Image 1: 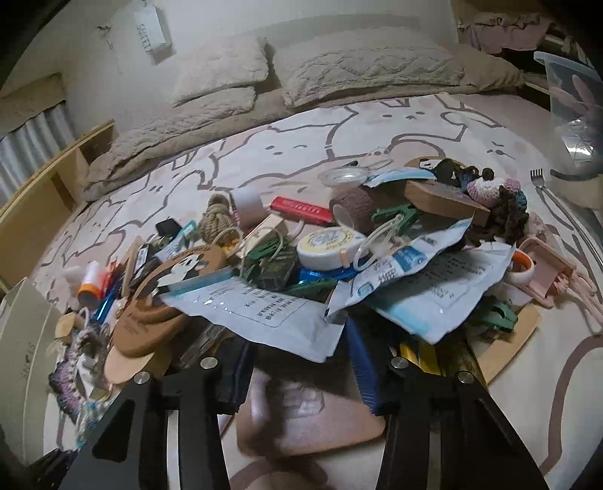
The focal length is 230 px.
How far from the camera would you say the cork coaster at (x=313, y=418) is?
Estimated at 9.3 cm.

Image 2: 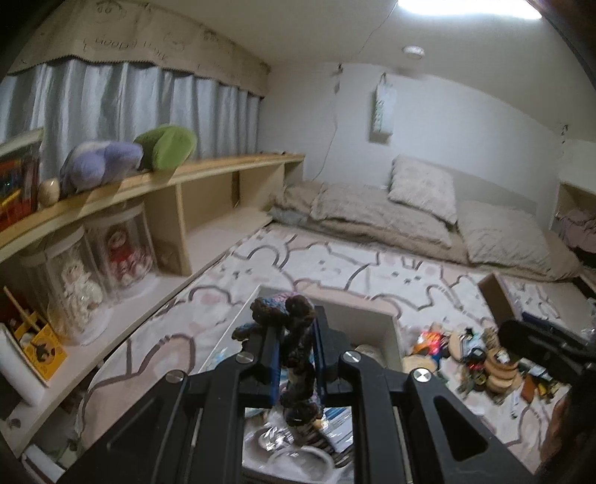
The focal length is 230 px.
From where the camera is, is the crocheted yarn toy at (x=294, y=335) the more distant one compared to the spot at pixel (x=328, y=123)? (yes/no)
no

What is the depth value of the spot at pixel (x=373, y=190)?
Around 115.1 cm.

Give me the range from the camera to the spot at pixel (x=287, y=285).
About 64.6 cm.

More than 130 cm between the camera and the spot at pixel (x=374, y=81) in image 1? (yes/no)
no

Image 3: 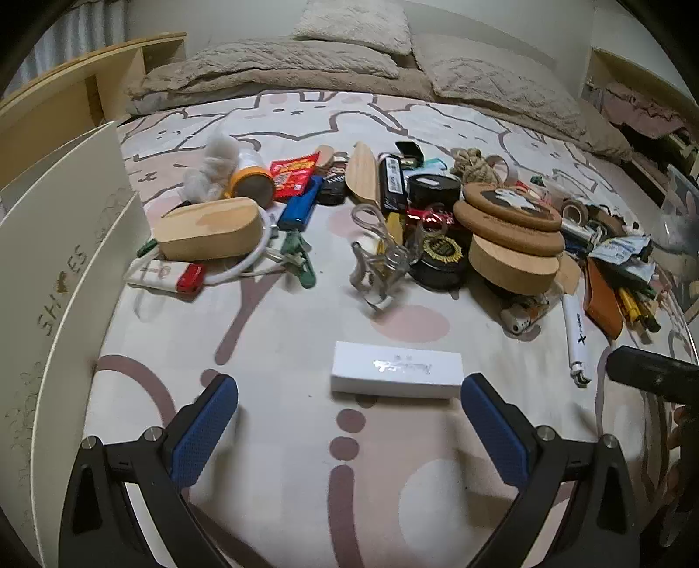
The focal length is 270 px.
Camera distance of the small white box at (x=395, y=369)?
11.8 cm, roughly.

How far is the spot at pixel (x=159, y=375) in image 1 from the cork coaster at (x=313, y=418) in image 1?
Estimated: 10.7 cm.

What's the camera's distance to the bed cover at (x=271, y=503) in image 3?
Around 9.2 cm.

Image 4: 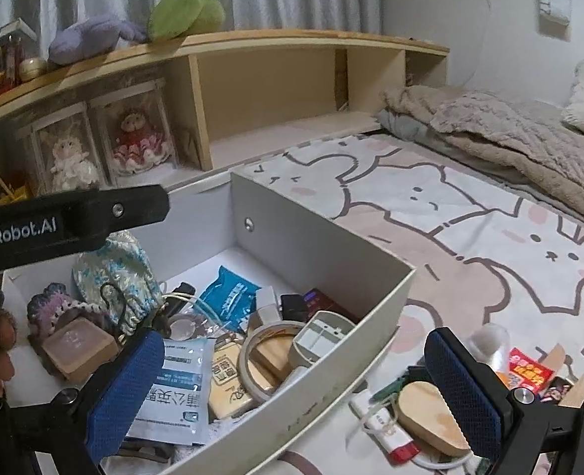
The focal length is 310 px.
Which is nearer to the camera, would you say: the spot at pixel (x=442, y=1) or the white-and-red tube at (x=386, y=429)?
The white-and-red tube at (x=386, y=429) is in front.

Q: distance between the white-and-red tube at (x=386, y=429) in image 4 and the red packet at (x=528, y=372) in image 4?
~16.9 cm

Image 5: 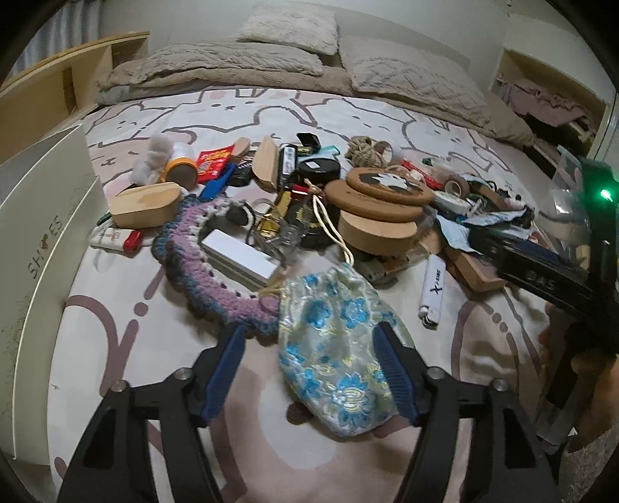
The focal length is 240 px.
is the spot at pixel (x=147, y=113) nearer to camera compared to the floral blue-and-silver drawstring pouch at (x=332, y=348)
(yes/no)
no

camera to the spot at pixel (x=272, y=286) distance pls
About 17.2 cm.

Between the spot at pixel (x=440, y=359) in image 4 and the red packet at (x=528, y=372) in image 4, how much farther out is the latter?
Looks like 13.4 cm.

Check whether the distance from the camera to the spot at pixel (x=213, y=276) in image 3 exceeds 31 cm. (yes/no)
no

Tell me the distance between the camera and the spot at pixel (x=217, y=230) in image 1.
Depth: 22.8 cm.

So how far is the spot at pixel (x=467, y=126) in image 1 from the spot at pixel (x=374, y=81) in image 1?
I get 38.6 cm.

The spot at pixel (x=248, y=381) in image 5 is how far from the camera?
Maybe 13.6 cm.

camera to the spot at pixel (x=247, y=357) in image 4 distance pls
Its depth is about 24.5 cm.

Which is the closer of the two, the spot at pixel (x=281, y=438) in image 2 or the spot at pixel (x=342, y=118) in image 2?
Looks like the spot at pixel (x=281, y=438) in image 2.

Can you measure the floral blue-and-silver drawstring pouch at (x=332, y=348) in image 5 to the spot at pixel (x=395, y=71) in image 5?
roughly 92.1 cm

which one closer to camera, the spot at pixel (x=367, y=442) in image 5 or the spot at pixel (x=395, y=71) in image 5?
The spot at pixel (x=367, y=442) in image 5 is nearer the lens.

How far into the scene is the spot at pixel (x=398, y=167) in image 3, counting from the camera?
Estimated at 23.9 cm.

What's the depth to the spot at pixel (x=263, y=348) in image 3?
Its depth is about 14.3 cm.

